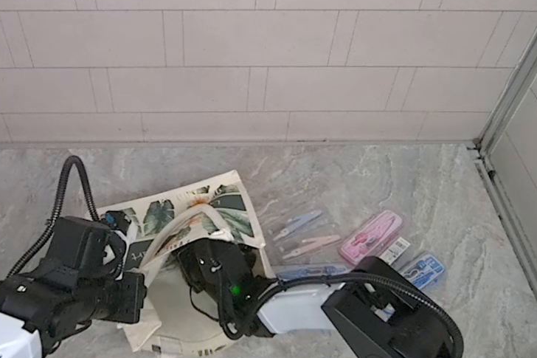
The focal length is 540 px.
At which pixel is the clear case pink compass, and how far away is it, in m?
(307, 245), 1.034 m
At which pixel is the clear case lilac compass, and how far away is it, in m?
(291, 224), 1.065 m
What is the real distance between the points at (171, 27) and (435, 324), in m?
0.706
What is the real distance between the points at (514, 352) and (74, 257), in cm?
75.0
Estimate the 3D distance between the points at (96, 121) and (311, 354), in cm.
66.9
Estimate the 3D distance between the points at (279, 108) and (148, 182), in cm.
32.8
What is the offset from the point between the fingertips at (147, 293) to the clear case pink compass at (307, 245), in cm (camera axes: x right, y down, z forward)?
28.0, -4.8, 22.6
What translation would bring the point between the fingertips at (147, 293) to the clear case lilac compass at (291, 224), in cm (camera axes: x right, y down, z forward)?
25.5, -8.5, 25.7
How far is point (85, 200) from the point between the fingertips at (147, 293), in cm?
18.4
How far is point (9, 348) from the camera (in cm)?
50.6
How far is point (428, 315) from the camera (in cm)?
57.6
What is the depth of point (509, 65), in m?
1.087
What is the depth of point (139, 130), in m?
1.227
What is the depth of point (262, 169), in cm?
116.9
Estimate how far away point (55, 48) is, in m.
1.067
